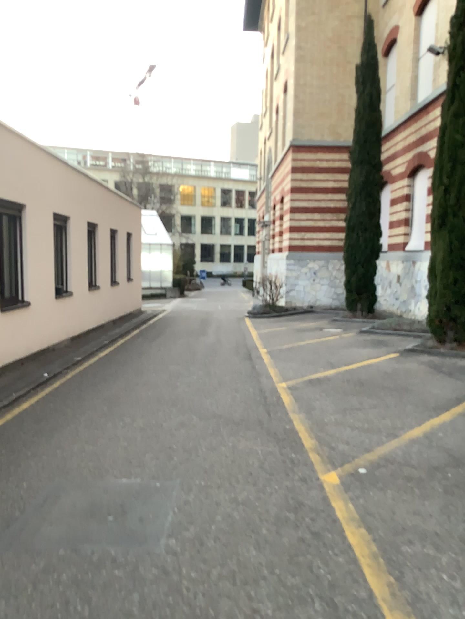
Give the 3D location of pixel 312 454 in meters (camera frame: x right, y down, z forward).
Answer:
(0.69, 1.31, 4.36)

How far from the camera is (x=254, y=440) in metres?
4.76

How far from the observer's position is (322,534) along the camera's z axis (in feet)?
10.2

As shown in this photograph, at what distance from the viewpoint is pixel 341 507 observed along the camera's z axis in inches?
136

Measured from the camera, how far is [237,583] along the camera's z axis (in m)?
2.68

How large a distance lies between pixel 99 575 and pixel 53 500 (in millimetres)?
1049

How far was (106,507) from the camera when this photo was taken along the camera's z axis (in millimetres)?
3488

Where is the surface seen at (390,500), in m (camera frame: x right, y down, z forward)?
(1.11, 1.39, 3.56)

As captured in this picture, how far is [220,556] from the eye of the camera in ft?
9.55

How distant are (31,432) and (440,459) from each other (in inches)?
146

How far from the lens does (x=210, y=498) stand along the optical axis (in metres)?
3.64

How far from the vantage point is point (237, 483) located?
12.7ft

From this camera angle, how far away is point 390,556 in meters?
2.88

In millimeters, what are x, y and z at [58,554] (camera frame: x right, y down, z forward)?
(-996, 1445, 2916)
